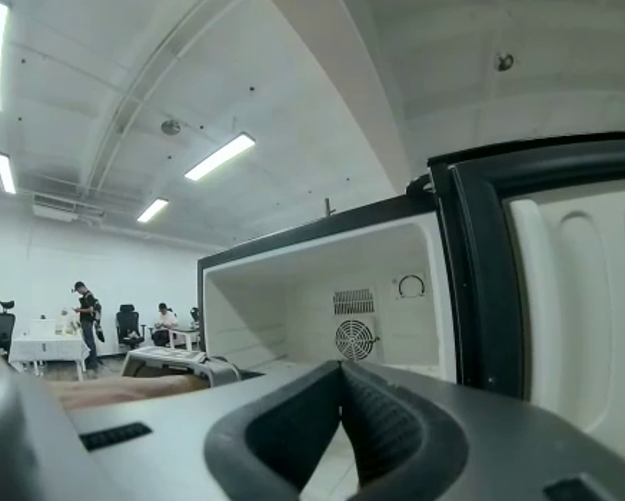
[INFO] depth to pixel (328,88): 7.7 feet
[INFO] pixel of the open fridge: (312,311)
[INFO] true distance pixel (525,337) to pixel (262,171): 14.3 feet
[INFO] which nearer pixel (418,78) or the round fan grille: the round fan grille
